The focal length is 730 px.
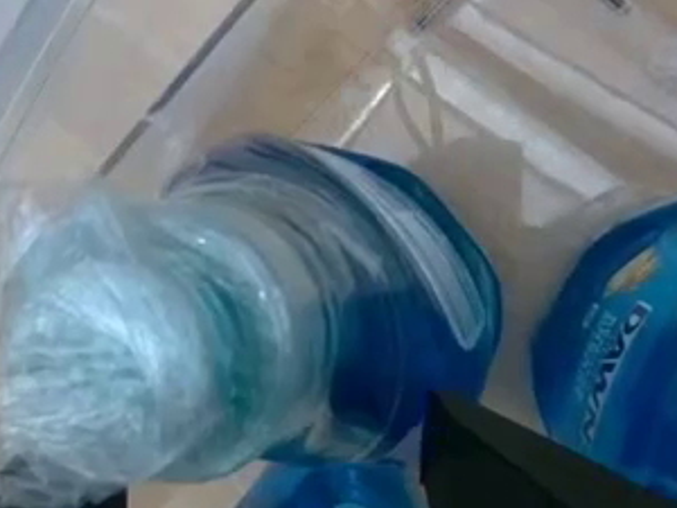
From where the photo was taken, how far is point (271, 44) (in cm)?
22.3

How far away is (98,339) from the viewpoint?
72mm

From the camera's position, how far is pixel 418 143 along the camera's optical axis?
0.220m

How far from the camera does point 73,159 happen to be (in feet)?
0.774

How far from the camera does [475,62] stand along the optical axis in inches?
8.50

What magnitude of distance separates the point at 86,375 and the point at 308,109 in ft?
0.534

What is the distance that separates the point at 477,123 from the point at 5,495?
178 millimetres

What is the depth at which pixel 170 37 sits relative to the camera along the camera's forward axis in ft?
0.745

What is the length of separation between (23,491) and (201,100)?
0.177 m

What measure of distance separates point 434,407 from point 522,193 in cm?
12.5

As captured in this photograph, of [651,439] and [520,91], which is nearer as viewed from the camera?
[651,439]

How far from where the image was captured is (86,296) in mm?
72

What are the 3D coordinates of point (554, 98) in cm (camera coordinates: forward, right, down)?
(21.4, 5.6, -4.2)

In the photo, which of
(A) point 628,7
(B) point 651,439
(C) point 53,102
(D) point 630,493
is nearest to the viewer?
(D) point 630,493

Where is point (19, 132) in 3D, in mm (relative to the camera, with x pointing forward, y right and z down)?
(238, -109, -42)

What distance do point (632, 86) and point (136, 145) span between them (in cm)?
14.3

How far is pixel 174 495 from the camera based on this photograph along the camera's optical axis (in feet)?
0.797

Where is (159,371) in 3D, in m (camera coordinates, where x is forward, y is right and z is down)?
(0.074, -0.019, 0.012)

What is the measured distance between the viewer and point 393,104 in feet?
0.723

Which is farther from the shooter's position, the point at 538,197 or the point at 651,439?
the point at 538,197

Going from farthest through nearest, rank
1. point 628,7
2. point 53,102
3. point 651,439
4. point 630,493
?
point 53,102 > point 628,7 > point 651,439 > point 630,493

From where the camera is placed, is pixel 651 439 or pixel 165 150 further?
pixel 165 150

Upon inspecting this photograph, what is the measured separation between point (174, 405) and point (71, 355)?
1.2 cm
